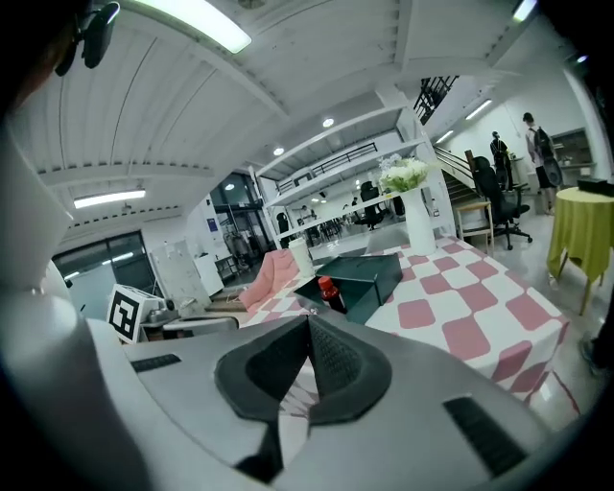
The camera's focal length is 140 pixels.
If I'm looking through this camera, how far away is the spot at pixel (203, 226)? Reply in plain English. The spot at pixel (203, 226) sits 3.875 m from the camera.
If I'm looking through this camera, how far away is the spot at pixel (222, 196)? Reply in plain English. The spot at pixel (222, 196) sits 4.911 m from the camera.
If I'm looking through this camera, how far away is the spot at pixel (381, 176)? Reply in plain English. The spot at pixel (381, 176) sits 0.476 m from the camera.
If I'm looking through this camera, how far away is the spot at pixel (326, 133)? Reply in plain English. The spot at pixel (326, 133) sits 1.303 m from the camera.
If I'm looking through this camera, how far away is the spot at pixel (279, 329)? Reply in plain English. The spot at pixel (279, 329) sits 0.083 m from the camera.
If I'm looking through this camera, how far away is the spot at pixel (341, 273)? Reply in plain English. The spot at pixel (341, 273) sits 0.427 m from the camera.
